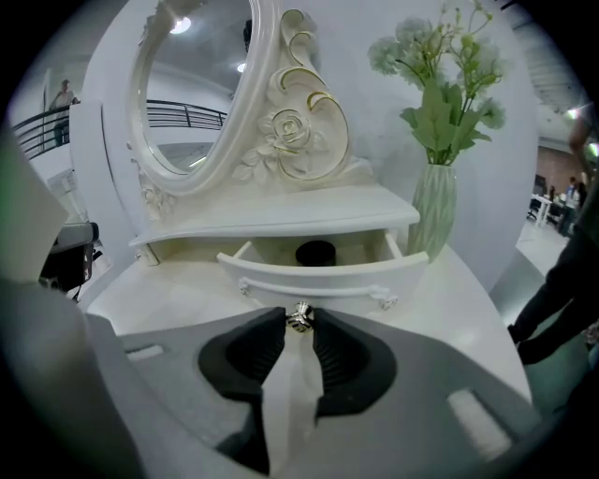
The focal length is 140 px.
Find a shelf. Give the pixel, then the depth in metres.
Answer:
(280, 220), 0.133 metres

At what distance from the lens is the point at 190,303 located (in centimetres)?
17.9

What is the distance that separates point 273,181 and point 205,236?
14.6 cm

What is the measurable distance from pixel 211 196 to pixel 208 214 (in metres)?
0.065

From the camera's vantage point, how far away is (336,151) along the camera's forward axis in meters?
0.191

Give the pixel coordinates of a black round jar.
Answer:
(316,252)

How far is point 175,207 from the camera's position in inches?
12.85

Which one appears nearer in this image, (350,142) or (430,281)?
(430,281)

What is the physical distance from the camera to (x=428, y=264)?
0.512 feet

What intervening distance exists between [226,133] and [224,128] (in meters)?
0.010

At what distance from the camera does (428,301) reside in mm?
117

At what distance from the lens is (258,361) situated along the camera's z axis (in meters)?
0.072

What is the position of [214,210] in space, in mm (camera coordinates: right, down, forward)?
(-186, -62, 272)

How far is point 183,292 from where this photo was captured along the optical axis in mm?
203

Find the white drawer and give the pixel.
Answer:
(322, 278)

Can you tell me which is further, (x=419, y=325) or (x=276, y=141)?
(x=276, y=141)

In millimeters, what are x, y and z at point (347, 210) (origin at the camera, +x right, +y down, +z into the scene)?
(42, -26, 124)

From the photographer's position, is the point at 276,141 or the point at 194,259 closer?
the point at 276,141

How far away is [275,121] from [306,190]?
0.122 metres

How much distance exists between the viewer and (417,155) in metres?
0.182
